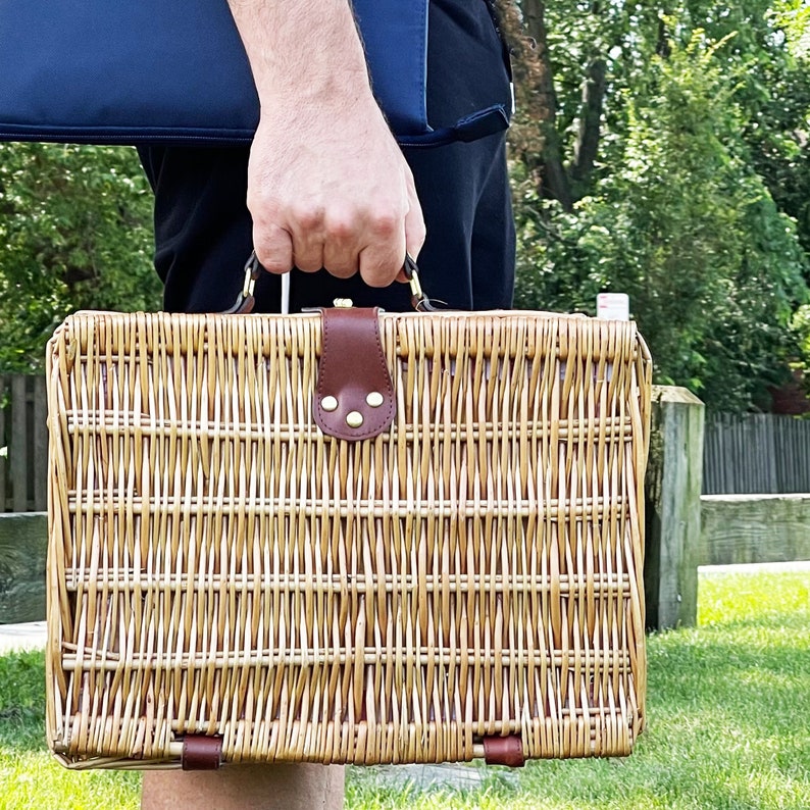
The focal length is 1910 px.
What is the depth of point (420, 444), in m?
1.201
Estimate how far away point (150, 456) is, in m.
1.190
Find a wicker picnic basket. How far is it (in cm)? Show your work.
Location: (345, 538)
Opposite edges: (51, 546), (643, 525)
Span in the image = √((643 − 51)² + (546 − 525)²) = 592 px
Physical span ≈ 37.0 cm
Distance = focal length × physical span / span in the image = 1910 × 37.0 / 592 = 119.4 cm
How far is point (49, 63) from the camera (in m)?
1.242
